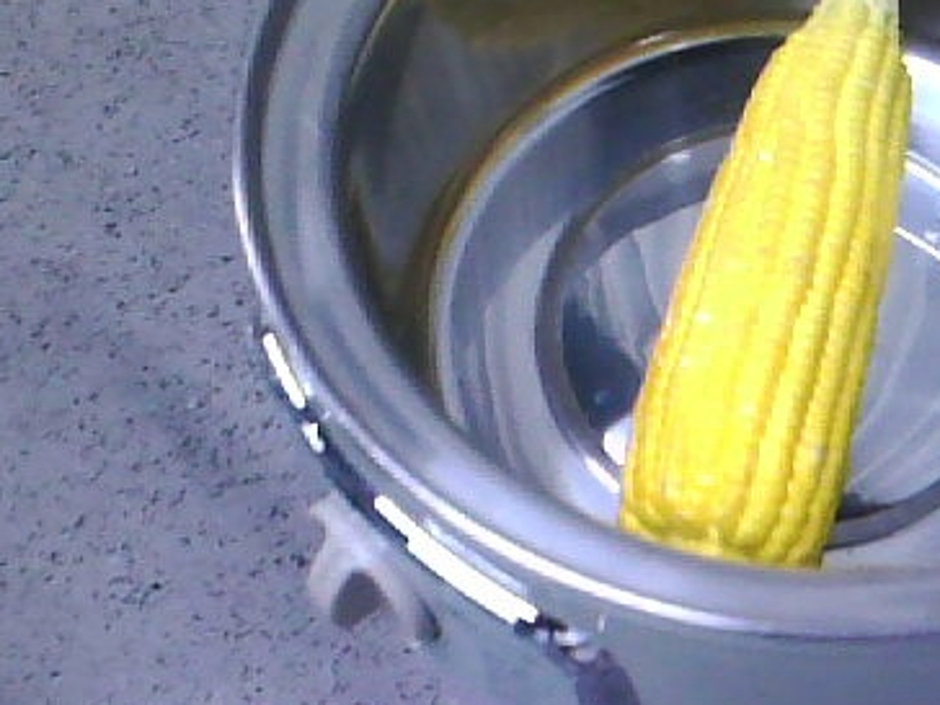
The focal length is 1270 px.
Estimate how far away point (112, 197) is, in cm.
42.1
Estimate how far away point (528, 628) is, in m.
0.242
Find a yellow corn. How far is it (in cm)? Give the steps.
Position in the image: (783, 282)
Edges: (694, 242), (887, 279)
Span in pixels = sqrt((887 - 694)^2 + (279 - 242)^2) = 197 px
Physical span ≈ 4.7 cm
Distance from the camera = focal length * physical span / span in pixels = 1270 * 4.7 / 197 = 30.3 cm
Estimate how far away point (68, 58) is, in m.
0.443
